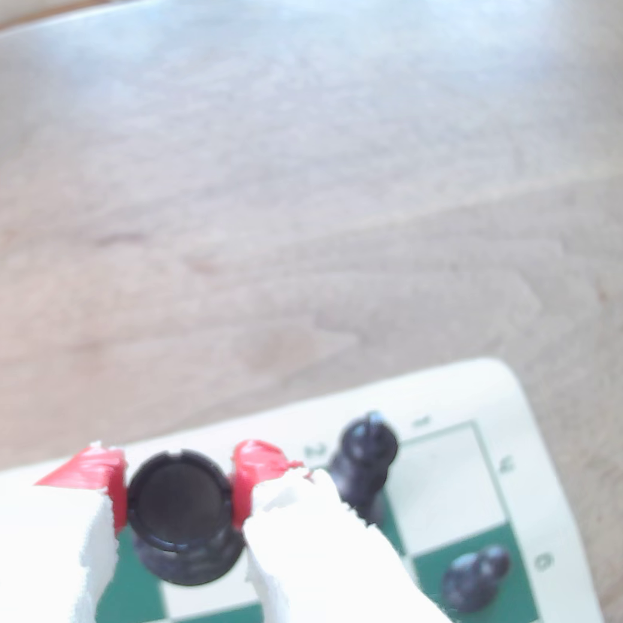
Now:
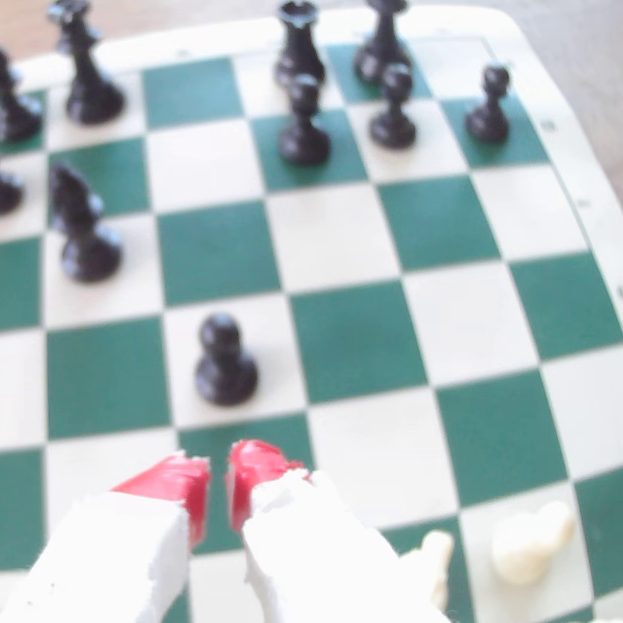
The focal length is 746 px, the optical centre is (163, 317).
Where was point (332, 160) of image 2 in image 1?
out of view
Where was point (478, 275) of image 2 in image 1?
out of view
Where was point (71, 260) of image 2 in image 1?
out of view
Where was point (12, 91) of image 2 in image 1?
out of view
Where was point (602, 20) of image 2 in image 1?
[622, 320]
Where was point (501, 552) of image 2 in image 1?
out of view
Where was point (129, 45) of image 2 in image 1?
[16, 478]
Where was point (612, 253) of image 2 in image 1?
out of view
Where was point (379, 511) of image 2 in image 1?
out of view
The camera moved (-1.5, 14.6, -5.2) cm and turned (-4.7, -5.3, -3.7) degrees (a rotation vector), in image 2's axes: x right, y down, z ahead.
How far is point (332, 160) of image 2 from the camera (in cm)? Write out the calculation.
In image 1: out of view, so can't triangulate
Depth by eye ~ 24.5 cm
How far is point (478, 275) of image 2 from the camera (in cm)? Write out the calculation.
In image 1: out of view, so can't triangulate
Depth by eye ~ 21.4 cm
